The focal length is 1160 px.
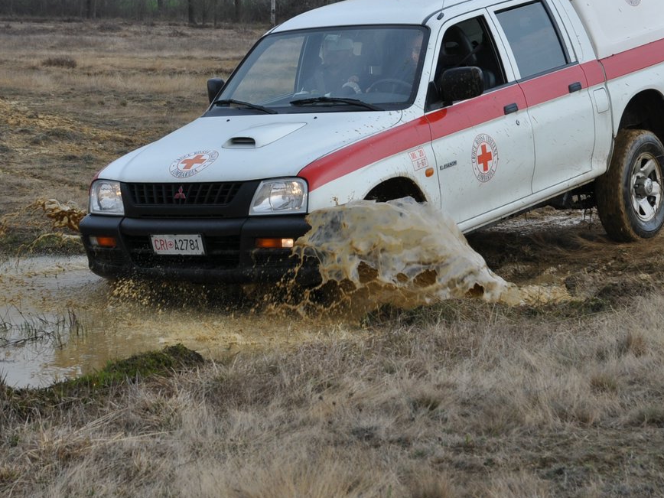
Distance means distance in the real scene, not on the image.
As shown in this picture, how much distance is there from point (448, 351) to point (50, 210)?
13.3 ft

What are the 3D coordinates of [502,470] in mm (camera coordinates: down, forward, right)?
(753, 3974, 577)

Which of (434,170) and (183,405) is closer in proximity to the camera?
(183,405)

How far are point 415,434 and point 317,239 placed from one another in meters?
2.25

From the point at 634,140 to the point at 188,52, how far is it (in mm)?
31833

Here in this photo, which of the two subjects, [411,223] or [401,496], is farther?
[411,223]

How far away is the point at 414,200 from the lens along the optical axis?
6892mm

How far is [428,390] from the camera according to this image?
4.89 metres

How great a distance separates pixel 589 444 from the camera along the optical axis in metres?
4.22

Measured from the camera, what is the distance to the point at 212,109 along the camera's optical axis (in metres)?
8.03

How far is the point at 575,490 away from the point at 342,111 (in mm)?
3911

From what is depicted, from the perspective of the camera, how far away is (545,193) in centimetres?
799

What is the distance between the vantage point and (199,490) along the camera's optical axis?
12.4ft

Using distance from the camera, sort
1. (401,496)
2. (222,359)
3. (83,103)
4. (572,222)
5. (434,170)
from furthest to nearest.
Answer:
(83,103) > (572,222) > (434,170) > (222,359) > (401,496)

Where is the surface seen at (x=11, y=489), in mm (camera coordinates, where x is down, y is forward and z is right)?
(834, 4024, -1111)

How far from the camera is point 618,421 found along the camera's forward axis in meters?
4.45

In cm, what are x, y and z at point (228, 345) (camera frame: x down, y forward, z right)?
(53, 636, -57)

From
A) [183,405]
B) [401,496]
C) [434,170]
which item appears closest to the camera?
[401,496]

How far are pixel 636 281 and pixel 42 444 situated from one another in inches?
168

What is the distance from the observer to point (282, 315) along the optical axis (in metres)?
6.77

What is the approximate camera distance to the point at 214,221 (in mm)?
6687

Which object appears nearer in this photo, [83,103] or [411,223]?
[411,223]

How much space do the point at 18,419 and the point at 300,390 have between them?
119 cm
